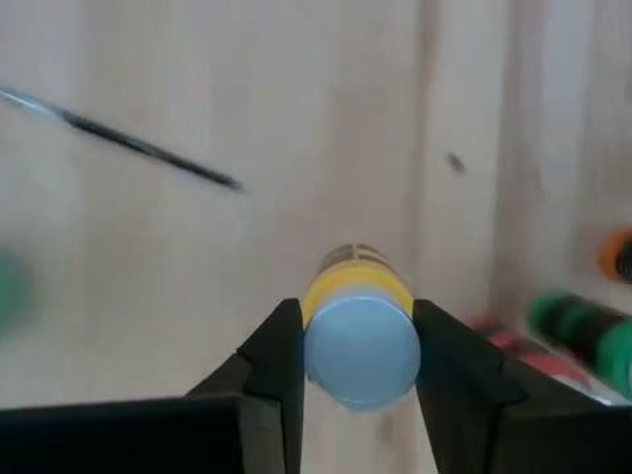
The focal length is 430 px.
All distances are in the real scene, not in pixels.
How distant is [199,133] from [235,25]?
2.36 inches

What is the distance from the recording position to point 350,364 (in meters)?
0.090

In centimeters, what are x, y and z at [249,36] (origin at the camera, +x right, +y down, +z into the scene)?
(-3.5, -10.7, 22.7)

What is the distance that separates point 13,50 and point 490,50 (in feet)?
0.836

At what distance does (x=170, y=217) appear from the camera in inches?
9.24

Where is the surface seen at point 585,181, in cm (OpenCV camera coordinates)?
(15.0, -3.1, 23.5)

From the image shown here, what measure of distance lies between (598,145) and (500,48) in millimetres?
77

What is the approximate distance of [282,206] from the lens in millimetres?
235

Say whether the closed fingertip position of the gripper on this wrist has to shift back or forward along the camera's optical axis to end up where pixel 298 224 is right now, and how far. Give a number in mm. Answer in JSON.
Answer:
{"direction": "forward", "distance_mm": 126}

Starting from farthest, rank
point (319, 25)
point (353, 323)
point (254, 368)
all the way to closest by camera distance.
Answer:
1. point (319, 25)
2. point (353, 323)
3. point (254, 368)

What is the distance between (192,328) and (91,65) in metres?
0.152

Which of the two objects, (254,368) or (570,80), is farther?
(570,80)

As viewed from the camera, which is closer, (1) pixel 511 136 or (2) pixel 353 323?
(2) pixel 353 323

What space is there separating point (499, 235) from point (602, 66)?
0.107 meters

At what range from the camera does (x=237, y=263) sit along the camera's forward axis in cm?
23.7

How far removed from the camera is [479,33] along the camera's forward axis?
22.8 cm

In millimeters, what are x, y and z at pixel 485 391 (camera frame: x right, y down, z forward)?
(25, 23, 63)

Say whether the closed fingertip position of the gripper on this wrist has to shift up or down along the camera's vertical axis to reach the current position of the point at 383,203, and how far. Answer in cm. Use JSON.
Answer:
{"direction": "up", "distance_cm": 3.9}

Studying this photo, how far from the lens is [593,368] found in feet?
0.586

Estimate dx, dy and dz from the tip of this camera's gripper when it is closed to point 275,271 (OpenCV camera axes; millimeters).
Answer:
(-33, -1, 128)

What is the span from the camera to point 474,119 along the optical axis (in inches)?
9.13

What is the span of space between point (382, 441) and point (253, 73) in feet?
0.723

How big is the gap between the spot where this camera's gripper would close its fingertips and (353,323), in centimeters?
1.9

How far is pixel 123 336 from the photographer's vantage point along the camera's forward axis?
0.240 m

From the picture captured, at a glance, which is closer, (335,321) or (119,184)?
(335,321)

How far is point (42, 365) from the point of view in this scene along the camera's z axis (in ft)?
0.789

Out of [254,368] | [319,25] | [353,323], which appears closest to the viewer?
[254,368]
